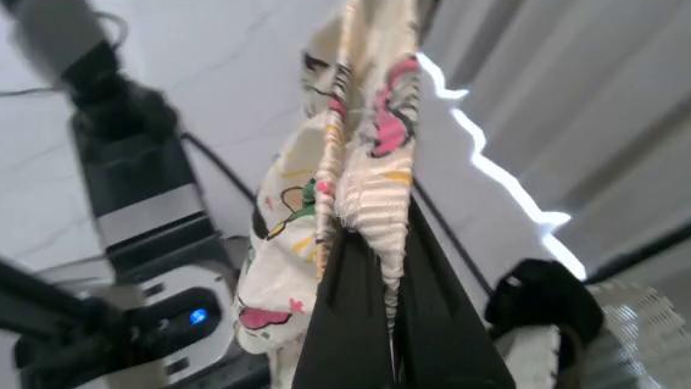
Operator: Give me the range from the camera to the spot at (228, 216).
[A] 71.3 centimetres
[B] 190.1 centimetres
[C] 43.6 centimetres
[D] 116.4 centimetres
Robot: D
Operator: Give me the range from the camera to the spot at (3, 95).
[A] 118.8 centimetres
[B] 309.0 centimetres
[C] 191.6 centimetres
Robot: A
Operator: Give me the range from the camera to the spot at (502, 85).
[A] 391.5 centimetres
[B] 129.5 centimetres
[C] 225.2 centimetres
Robot: B
Operator: Give me the range from the camera to the spot at (167, 340).
[A] 179.6 centimetres
[B] 92.5 centimetres
[C] 47.6 centimetres
Robot: C
Operator: Give me the range from the camera to the spot at (661, 298).
[A] 77.9 centimetres
[B] 139.3 centimetres
[C] 445.8 centimetres
[D] 249.2 centimetres
Robot: A
Operator: Give me the range from the camera to the spot at (481, 216).
[A] 134.4 centimetres
[B] 533.7 centimetres
[C] 212.8 centimetres
[D] 337.0 centimetres
Robot: A
Operator: distance from the spot at (167, 340) to the spot at (502, 85)?
[A] 122.0 centimetres
[B] 180.1 centimetres
Robot: A
